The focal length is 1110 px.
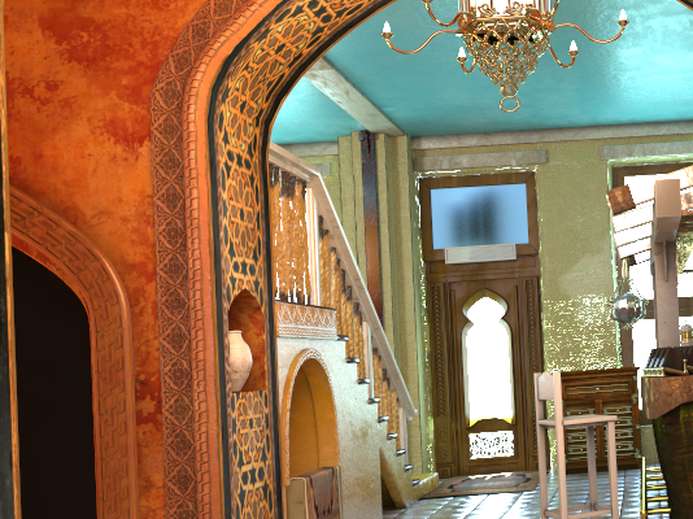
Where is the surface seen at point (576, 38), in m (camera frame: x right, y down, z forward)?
(2.07, -2.10, 10.43)

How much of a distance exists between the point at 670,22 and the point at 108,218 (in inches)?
208

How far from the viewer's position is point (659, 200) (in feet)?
23.9

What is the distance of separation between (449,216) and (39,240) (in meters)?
8.13

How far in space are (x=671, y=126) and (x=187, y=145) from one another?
8.53 meters

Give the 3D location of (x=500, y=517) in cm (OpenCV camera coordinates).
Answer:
(140, 238, 1025)

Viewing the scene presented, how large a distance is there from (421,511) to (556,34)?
485 centimetres

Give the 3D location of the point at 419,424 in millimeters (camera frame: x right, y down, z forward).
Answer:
(916, 2069, 14212)

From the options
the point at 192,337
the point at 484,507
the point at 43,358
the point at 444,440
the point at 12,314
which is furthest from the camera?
the point at 444,440

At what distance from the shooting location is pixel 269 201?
8.23 metres

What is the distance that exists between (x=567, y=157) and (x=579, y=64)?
125 inches

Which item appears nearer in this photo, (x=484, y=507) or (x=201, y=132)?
(x=201, y=132)

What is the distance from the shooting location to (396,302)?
14.4m

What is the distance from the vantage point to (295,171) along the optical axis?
912 centimetres

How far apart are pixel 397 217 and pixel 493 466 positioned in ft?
11.4

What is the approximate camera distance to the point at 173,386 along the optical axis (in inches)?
279

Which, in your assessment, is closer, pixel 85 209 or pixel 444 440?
pixel 85 209

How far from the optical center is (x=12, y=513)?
4.96 metres

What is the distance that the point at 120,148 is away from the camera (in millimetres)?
7303

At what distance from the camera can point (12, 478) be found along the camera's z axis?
4.98m

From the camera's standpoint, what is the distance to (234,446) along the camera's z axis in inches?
286

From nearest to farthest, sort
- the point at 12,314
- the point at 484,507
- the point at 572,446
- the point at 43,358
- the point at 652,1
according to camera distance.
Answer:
the point at 12,314, the point at 43,358, the point at 652,1, the point at 484,507, the point at 572,446

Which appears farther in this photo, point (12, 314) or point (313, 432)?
point (313, 432)
